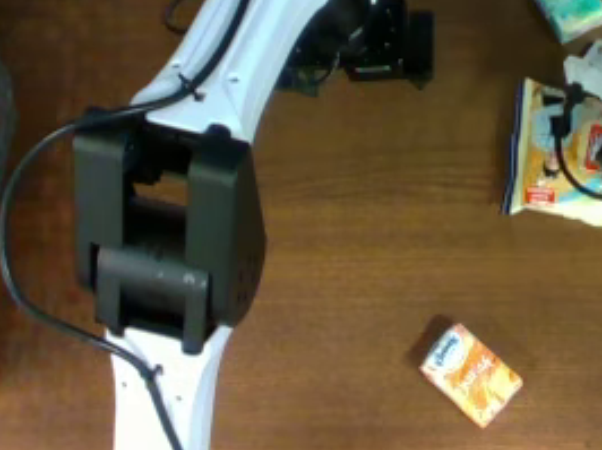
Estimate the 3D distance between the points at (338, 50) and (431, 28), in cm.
8.7
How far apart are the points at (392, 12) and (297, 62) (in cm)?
8.8
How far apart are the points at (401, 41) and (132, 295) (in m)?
0.333
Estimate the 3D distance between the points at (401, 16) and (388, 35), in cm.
2.0
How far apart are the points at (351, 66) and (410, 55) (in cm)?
5.1
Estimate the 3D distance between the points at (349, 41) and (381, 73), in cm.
4.4
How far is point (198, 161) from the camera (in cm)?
53.8
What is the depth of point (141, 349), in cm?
59.8
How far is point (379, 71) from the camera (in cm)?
83.7
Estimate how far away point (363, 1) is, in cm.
79.5
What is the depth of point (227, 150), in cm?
54.3
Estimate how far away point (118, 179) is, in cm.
55.0
